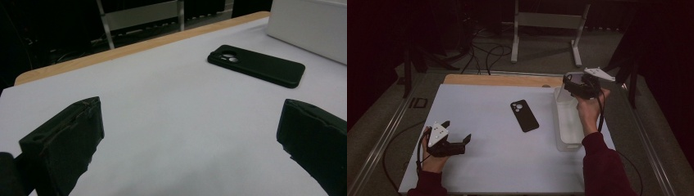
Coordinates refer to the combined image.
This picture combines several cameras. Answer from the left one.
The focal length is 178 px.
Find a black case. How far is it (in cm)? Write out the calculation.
Location: (256, 65)
Endpoints: (212, 52), (300, 77)
Size in the image = √((300 − 212)² + (77 − 52)²) = 91 px
Actual size ≈ 16.0 cm
Distance = focal length × actual size / size in the image = 178 × 16.0 / 91 = 31.3 cm
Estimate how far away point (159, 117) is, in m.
0.25
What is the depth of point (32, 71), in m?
0.40
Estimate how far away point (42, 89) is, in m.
0.31
